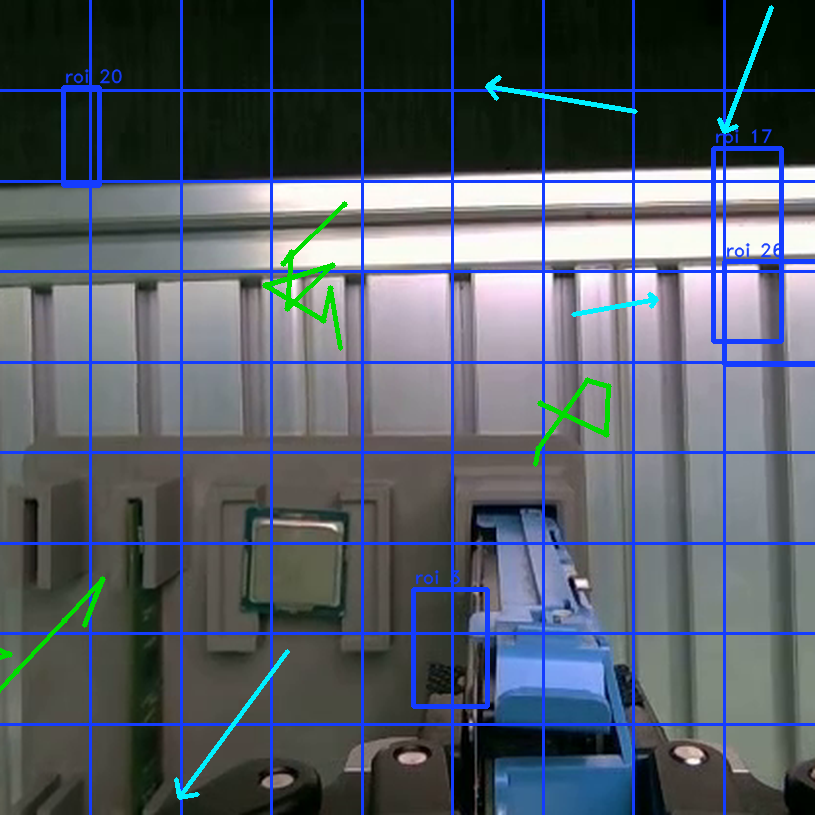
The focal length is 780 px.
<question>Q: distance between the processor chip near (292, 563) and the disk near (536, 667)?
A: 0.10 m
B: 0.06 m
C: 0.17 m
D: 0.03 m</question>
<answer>C</answer>
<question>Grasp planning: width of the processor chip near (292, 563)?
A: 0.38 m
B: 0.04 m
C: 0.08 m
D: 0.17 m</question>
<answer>B</answer>
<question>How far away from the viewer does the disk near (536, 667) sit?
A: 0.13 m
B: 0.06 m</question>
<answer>A</answer>
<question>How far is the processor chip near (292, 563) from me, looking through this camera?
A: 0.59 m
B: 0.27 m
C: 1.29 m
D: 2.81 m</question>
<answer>B</answer>
